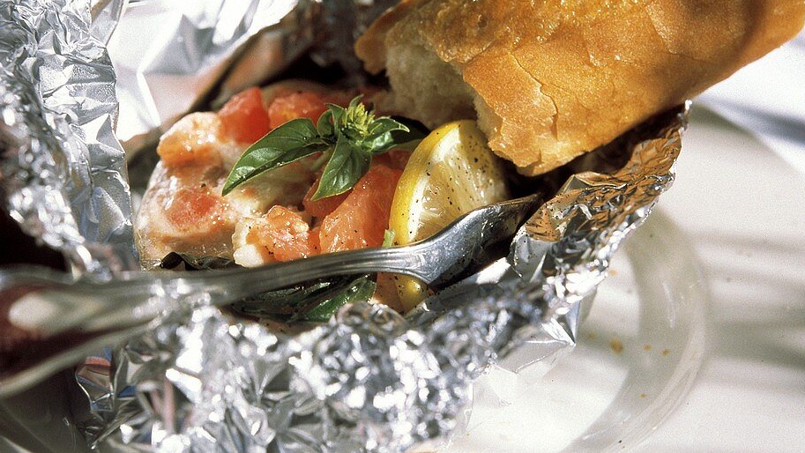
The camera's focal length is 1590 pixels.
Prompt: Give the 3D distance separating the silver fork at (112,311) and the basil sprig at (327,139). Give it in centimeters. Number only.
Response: 11.3

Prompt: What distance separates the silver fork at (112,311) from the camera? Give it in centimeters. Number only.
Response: 34.5

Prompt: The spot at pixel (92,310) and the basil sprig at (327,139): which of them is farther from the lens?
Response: basil sprig at (327,139)

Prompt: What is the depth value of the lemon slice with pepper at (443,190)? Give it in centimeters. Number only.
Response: 42.9

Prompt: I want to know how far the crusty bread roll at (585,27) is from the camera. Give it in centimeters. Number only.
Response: 44.1

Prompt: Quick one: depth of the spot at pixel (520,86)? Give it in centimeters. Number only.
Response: 43.7

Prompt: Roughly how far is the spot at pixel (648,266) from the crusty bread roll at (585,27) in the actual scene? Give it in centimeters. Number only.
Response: 7.7

